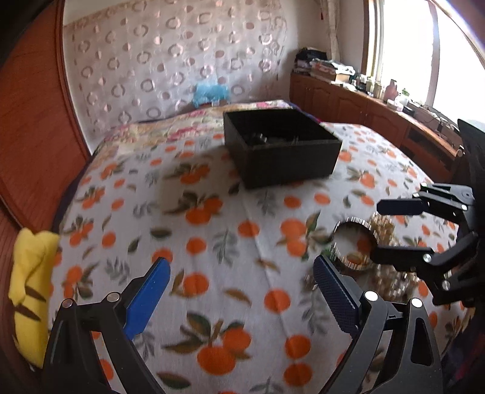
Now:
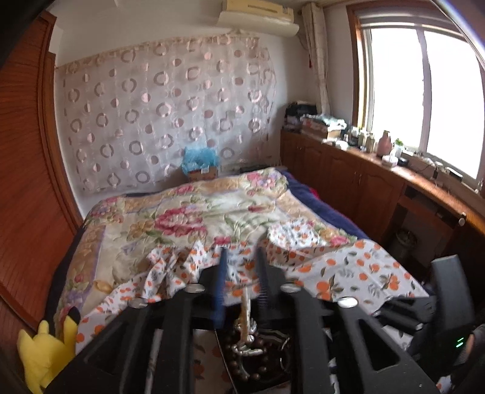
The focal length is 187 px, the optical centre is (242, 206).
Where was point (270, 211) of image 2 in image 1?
hidden
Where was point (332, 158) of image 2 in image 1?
[340, 98]
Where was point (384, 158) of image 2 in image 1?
[389, 101]
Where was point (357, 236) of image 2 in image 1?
hidden
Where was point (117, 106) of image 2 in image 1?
[128, 50]
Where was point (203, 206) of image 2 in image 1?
[214, 125]
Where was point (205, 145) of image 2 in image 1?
[216, 83]
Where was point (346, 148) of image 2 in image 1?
[353, 90]
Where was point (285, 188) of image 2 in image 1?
hidden
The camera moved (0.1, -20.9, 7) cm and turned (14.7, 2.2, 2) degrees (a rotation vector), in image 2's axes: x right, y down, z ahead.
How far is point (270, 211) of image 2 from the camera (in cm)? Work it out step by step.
Same point in image 1: hidden, so can't triangulate
Depth: about 101.8 cm
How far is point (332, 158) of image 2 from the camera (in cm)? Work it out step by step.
Same point in image 1: (340, 98)
Lens distortion: too large to triangulate
Depth: about 145.5 cm
